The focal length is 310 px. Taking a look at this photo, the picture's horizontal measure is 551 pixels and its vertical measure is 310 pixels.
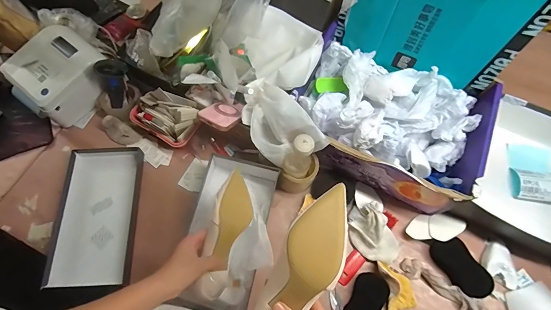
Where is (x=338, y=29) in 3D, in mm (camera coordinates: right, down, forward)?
(153, -311, 767)

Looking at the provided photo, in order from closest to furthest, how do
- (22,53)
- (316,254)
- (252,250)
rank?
(316,254), (252,250), (22,53)

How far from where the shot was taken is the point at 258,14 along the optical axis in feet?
2.173

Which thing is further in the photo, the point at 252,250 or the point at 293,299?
the point at 252,250

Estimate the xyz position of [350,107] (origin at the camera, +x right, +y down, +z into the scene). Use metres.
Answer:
(0.160, -0.104, 0.679)

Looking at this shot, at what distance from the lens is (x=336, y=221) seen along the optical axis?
1.270 ft

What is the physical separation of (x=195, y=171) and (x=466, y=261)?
2.025ft

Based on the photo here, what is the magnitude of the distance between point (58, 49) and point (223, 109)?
1.415 ft

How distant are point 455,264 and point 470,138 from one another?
0.269 meters

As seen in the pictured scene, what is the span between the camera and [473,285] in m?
0.654

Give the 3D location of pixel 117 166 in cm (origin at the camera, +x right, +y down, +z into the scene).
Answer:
(-37.8, 2.7, 70.2)

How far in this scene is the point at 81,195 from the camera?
26.28 inches

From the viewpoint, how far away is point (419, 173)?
0.667 metres

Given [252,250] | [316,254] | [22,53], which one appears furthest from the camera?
[22,53]

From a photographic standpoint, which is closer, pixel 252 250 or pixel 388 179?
pixel 252 250

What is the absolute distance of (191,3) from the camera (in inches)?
25.45

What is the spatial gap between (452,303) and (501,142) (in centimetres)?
42.6

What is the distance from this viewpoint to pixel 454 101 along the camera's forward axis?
0.723 metres

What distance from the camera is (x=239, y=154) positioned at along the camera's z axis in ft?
2.373

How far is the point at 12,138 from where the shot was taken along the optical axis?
704mm

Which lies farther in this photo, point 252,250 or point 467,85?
point 467,85

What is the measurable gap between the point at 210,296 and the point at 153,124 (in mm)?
396

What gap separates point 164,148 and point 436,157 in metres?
0.622
